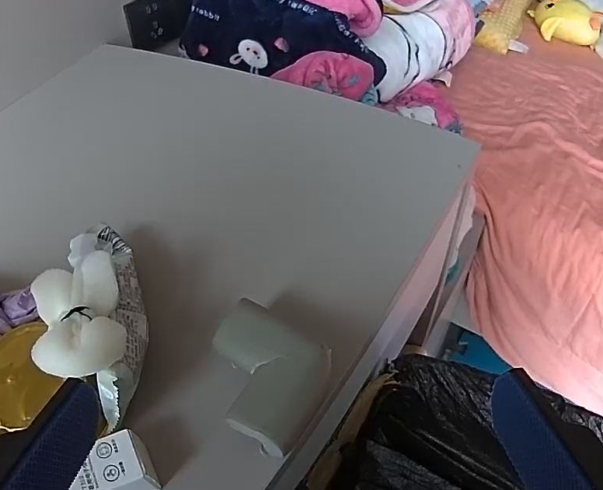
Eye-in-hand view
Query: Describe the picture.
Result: A gripper hovers over a grey surface with a few small items on it, beside a black plastic bag and a bed-like area covered in pinkish-orange cloth.
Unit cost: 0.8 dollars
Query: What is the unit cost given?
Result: 0.8 dollars
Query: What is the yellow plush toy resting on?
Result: The yellow plush toy is on the pinkish-orange cloth.
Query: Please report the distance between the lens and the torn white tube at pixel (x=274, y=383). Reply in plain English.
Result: The torn white tube at pixel (x=274, y=383) sits about 21.7 cm away.
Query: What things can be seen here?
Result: A bent pale grey-green object, a fluffy white bow-shaped item, a printed wrapper, a small white box, a round gold item, a black plastic bag, folded fabrics and a yellow plush toy.
